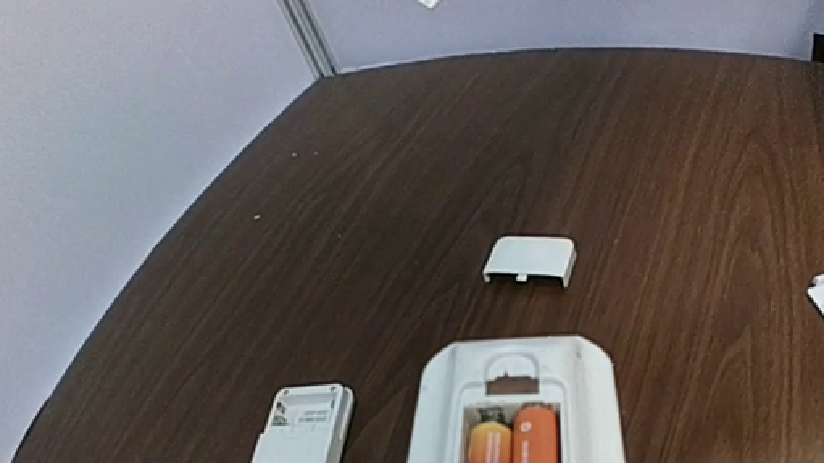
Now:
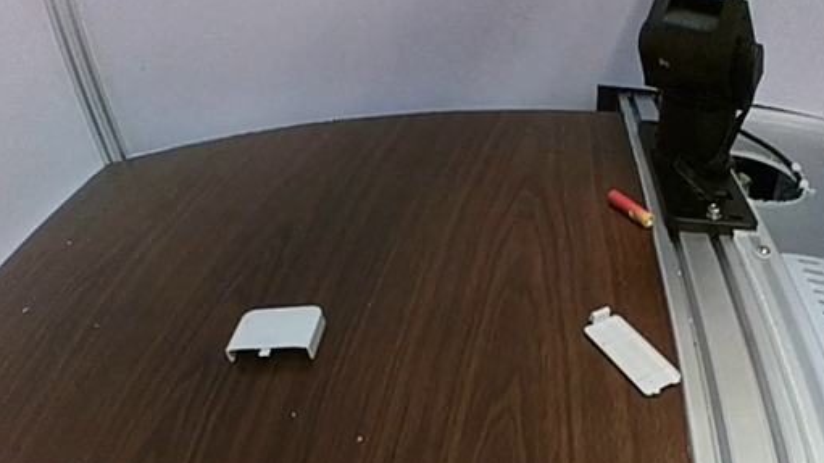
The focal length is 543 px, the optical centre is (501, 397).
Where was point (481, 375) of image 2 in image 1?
[718, 320]
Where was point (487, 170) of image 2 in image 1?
[715, 117]
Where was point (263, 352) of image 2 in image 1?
[520, 277]
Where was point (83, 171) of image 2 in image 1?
[296, 85]
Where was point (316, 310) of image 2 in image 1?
[569, 243]
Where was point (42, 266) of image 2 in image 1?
[269, 177]
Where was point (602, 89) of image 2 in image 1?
[818, 37]
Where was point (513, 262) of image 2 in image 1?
[745, 215]
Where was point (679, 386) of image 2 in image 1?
out of view
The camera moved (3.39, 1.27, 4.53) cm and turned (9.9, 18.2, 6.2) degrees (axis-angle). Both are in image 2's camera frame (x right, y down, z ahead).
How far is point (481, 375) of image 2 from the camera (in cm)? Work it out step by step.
In image 1: (718, 320)
Lens distortion: too large to triangulate
Depth ~ 27.5 cm
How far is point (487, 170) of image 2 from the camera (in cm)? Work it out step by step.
In image 1: (715, 117)
Lens distortion: too large to triangulate
Depth ~ 43.0 cm
